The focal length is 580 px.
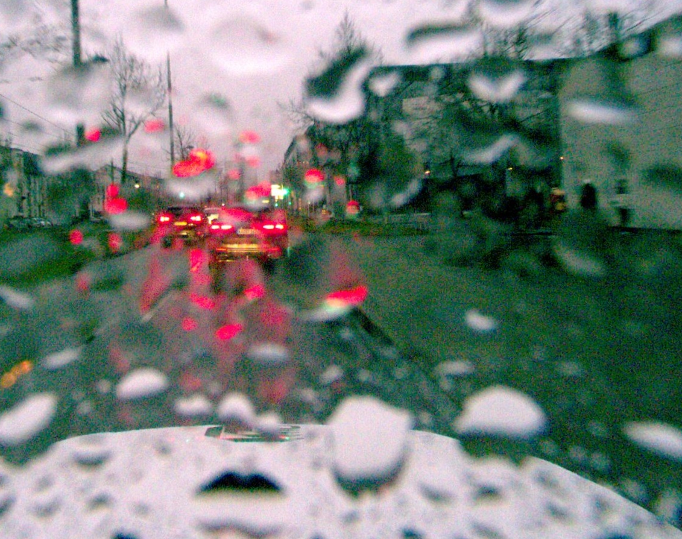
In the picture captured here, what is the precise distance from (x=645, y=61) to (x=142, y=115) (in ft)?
61.6

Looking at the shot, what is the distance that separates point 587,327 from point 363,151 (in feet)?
85.1

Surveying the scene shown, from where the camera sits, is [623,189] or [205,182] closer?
[205,182]

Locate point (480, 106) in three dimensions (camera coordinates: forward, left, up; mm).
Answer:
(31885, -7053, 8606)

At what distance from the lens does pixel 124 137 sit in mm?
24740

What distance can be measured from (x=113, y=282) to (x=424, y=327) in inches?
273

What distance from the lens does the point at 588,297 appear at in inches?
343

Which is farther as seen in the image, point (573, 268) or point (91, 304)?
point (573, 268)

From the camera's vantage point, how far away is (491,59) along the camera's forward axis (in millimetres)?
14331

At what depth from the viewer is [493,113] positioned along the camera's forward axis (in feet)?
106

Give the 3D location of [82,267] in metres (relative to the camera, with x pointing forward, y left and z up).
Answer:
(13.95, 6.57, 0.02)

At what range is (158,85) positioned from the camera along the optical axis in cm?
2412

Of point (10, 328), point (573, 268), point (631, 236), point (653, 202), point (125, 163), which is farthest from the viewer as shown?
point (125, 163)

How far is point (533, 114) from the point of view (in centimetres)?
3168

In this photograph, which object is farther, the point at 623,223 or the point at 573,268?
the point at 623,223

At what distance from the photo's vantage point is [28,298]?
9517 mm

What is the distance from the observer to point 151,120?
25588mm

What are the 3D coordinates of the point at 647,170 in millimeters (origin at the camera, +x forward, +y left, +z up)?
(20012, -9327, 3181)

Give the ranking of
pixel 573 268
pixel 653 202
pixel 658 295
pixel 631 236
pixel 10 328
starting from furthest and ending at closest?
pixel 653 202 → pixel 631 236 → pixel 573 268 → pixel 658 295 → pixel 10 328

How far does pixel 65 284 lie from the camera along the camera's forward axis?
11.1 metres

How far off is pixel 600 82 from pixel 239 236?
617 inches

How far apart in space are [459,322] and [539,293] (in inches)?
89.5

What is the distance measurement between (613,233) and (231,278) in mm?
12796
